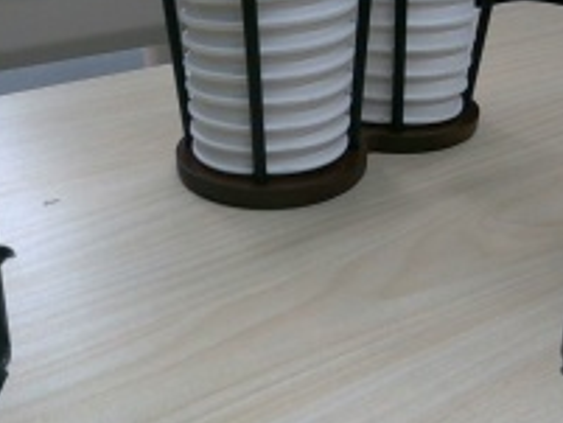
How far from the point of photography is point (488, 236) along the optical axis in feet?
0.93

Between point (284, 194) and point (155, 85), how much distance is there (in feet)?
0.73

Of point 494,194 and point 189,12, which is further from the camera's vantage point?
point 494,194

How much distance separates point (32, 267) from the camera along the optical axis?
0.849ft

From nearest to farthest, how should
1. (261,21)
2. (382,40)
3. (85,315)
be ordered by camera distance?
(85,315)
(261,21)
(382,40)

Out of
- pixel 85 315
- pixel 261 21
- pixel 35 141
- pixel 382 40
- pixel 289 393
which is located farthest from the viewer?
pixel 35 141

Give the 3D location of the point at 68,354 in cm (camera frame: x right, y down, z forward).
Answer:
(-7.6, 5.1, 21.2)

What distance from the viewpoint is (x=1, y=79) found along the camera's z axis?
1.35 meters

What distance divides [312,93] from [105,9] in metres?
1.29

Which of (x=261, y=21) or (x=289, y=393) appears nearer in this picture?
(x=289, y=393)

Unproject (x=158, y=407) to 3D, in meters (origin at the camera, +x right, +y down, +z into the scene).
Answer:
(-0.040, 0.063, 0.192)

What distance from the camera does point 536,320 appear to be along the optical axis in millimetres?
232

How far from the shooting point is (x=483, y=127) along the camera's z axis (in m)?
0.39

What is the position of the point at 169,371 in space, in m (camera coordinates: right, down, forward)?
(-0.039, 0.055, 0.207)

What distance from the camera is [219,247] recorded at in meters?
0.27

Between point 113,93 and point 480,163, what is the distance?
272 mm

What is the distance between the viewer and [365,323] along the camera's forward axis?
9.04 inches

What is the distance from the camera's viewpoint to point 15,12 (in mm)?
1305

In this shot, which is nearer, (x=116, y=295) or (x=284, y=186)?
(x=116, y=295)

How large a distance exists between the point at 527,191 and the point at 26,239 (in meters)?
0.25

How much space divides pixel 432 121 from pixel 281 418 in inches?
8.82

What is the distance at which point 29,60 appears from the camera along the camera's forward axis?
135.8cm

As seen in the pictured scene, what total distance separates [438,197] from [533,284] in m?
0.08
